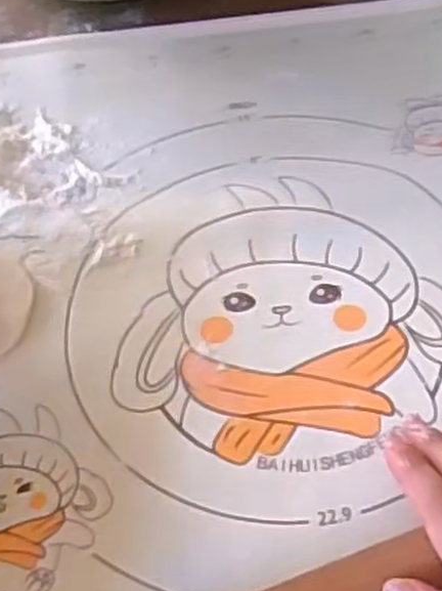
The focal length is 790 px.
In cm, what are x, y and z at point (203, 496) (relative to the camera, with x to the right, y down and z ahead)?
(-0.8, 8.9, 35.0)

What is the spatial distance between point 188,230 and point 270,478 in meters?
0.152

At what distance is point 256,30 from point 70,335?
267mm

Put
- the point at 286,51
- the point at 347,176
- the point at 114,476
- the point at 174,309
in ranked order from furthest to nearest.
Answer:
the point at 286,51 → the point at 347,176 → the point at 174,309 → the point at 114,476

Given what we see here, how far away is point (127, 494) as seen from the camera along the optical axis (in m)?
0.354

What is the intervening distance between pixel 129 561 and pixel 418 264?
8.30 inches

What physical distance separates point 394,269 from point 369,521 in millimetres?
140

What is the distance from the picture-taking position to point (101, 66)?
535 millimetres

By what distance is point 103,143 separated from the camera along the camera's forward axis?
0.489 meters

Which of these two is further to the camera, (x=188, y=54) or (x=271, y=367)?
(x=188, y=54)

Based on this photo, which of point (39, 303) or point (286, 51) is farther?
point (286, 51)

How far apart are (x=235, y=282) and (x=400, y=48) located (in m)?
0.219

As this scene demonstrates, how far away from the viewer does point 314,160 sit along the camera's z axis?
1.541ft

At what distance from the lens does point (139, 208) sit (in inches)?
17.80

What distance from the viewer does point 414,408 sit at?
0.367m

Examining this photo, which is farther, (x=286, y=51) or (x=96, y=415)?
(x=286, y=51)

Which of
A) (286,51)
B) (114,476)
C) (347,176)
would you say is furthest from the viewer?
(286,51)

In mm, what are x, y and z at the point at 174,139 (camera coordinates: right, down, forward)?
(-28, -96, 488)

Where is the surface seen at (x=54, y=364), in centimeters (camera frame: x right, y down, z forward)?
(-8.2, 3.4, 39.8)

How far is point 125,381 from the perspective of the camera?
389 mm

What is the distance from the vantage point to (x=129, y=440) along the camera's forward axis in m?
0.370

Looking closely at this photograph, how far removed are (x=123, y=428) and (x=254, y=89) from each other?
9.78 inches

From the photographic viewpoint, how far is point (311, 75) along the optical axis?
51.5cm
